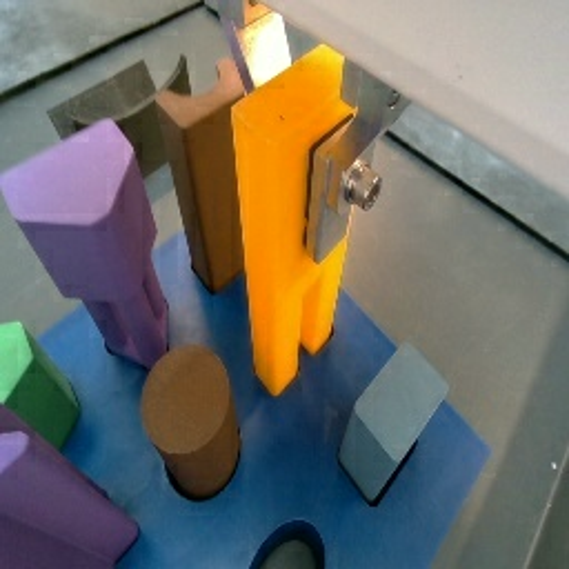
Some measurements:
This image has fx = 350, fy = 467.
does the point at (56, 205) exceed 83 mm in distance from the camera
yep
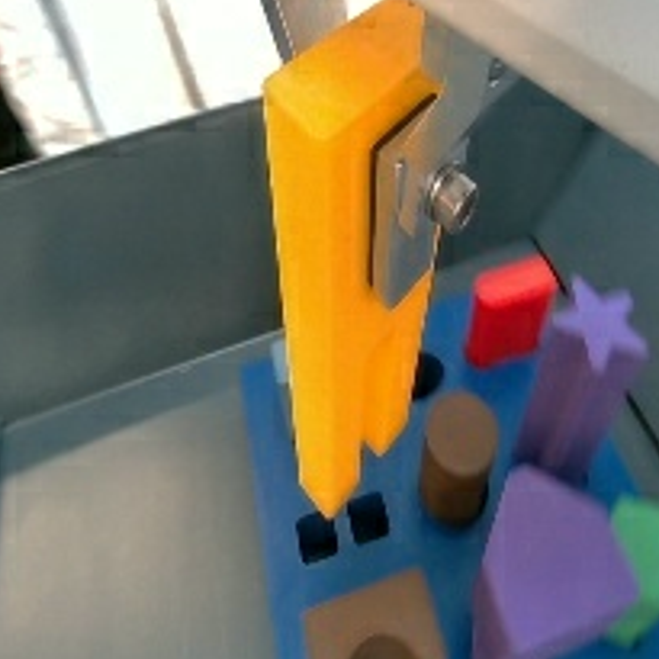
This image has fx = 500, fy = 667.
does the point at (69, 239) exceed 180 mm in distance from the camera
yep
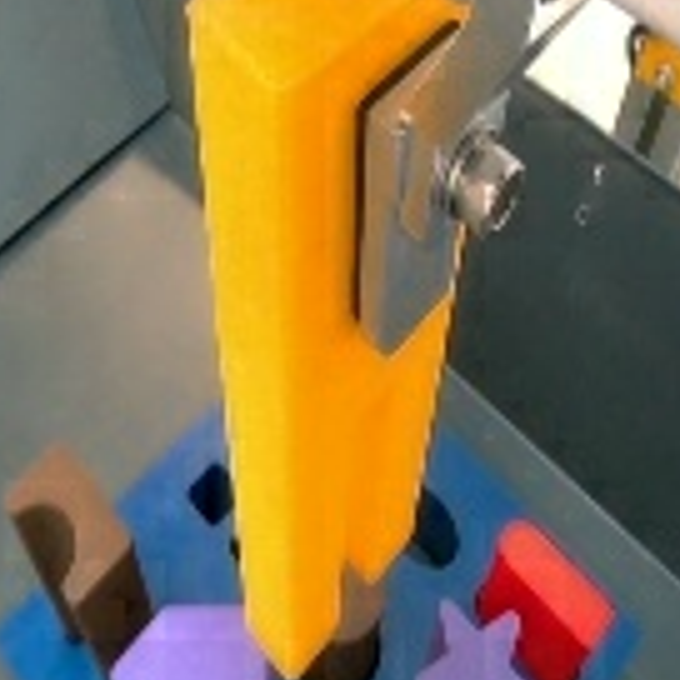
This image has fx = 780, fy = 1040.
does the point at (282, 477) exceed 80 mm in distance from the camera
yep
